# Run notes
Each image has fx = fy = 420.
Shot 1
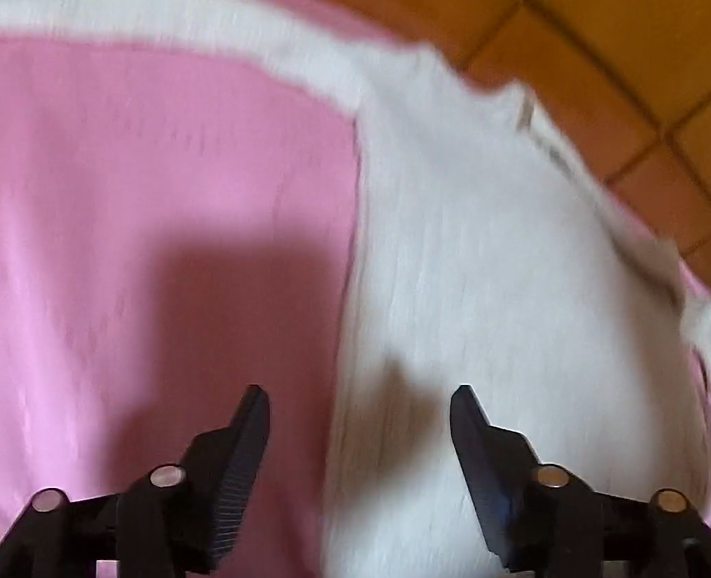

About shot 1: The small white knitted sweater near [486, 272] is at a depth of 0.254 m.
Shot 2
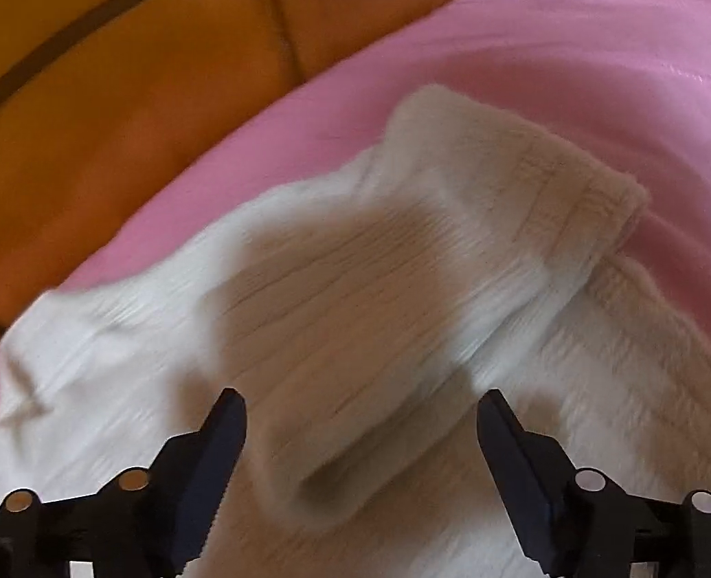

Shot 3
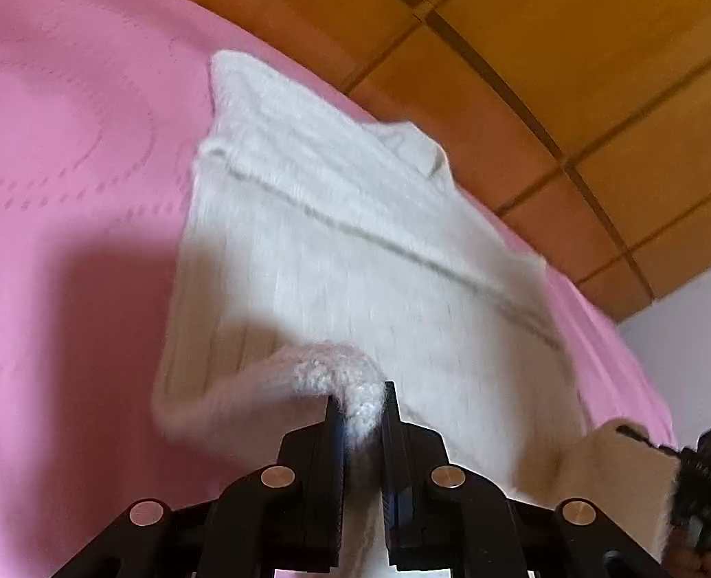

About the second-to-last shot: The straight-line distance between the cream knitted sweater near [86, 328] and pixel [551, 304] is 0.233 m.
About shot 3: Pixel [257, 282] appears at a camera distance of 0.218 m.
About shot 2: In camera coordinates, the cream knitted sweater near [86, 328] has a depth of 0.206 m.
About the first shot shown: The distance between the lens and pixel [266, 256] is 0.189 m.
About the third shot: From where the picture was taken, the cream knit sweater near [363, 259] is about 0.294 m away.
